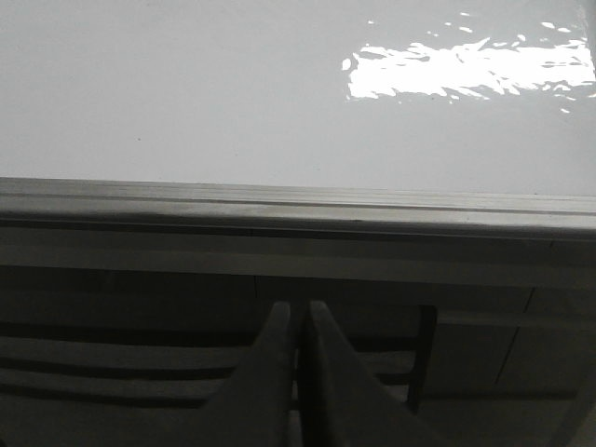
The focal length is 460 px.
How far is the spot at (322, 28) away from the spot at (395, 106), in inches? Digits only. 2.5
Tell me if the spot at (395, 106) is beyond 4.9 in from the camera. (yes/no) yes
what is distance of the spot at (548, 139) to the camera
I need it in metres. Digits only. 0.246
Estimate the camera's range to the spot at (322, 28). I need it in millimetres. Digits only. 264
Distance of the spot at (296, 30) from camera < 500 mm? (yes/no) yes
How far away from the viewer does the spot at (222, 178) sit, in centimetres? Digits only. 24.7
